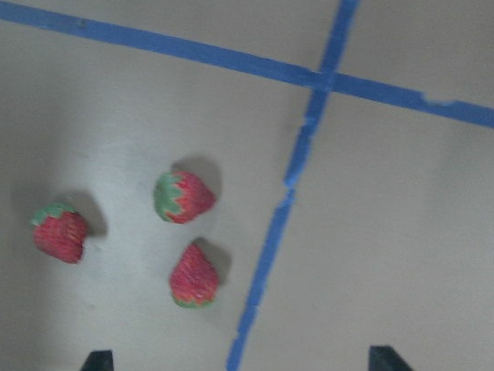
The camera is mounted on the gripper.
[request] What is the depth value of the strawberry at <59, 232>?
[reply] Around 24.6 cm.
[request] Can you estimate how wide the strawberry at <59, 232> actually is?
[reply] Around 3.3 cm.
